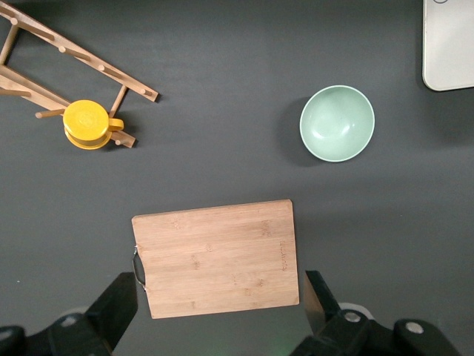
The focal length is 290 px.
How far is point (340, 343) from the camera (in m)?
0.086
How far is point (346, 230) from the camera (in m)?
0.609
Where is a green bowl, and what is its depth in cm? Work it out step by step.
Position in the image: (338, 118)
Edges: (337, 85), (337, 161)
Size in pixels = 161 − 85 = 76 px
Real size ≈ 13.7 cm
Depth = focal length × real size / size in pixels = 290 × 13.7 / 76 = 52.3 cm
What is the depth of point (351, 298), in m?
0.641
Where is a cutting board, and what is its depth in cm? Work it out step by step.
Position in the image: (221, 259)
Edges: (143, 267), (294, 251)
Size in pixels = √((294 − 143)² + (267 − 251)²) = 152 px
Real size ≈ 32.2 cm
Depth = focal length × real size / size in pixels = 290 × 32.2 / 152 = 61.4 cm
